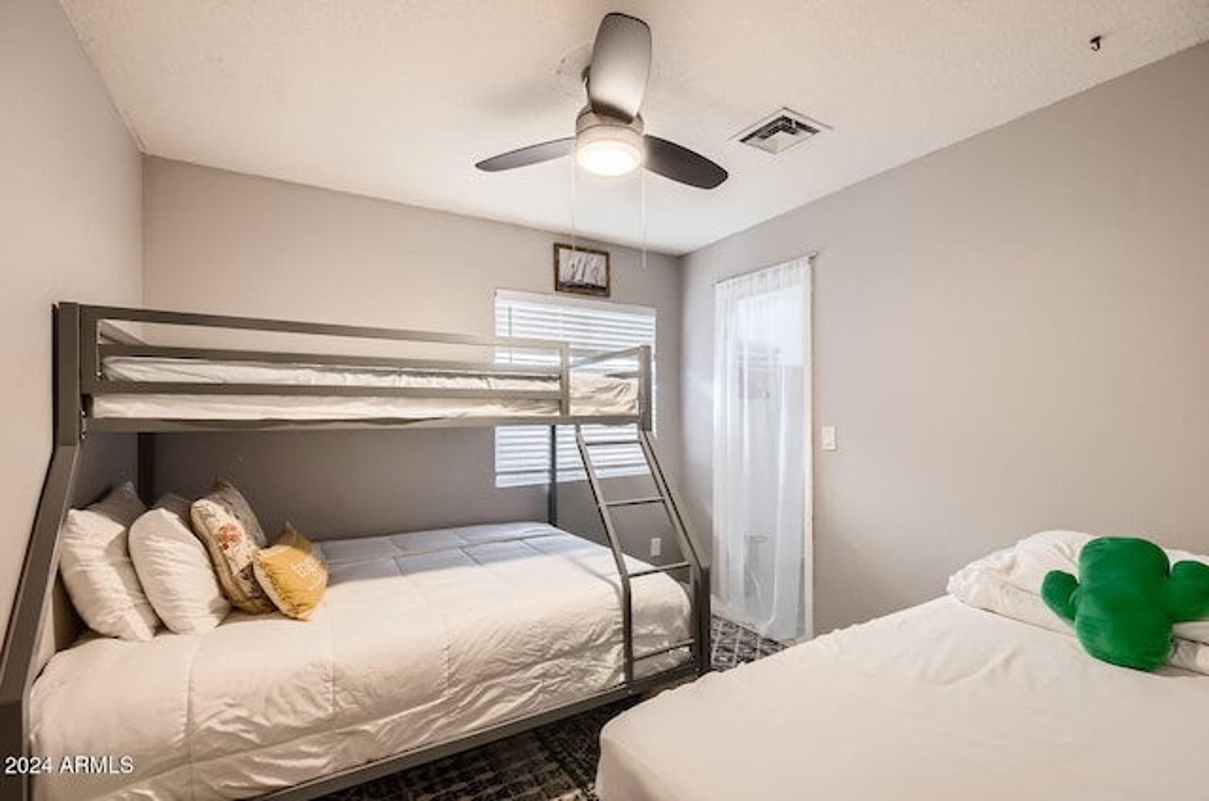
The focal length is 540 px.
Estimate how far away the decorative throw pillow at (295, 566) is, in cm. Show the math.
Edge pixels: (257, 551), (314, 611)
Real size ≈ 27.0 cm
Apparent size = sqrt((314 - 257)^2 + (611 - 551)^2) = 83 px
Distance from the camera = focal length * real size / apparent size = 540 * 27.0 / 83 = 175.7 cm
